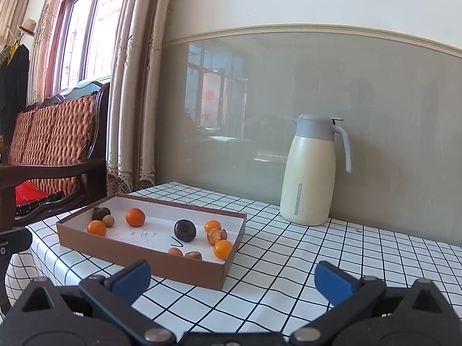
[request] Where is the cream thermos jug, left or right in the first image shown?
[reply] right
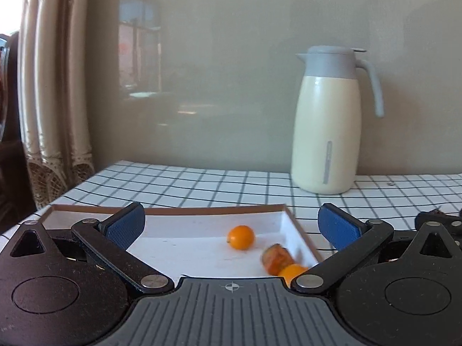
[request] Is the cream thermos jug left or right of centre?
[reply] right
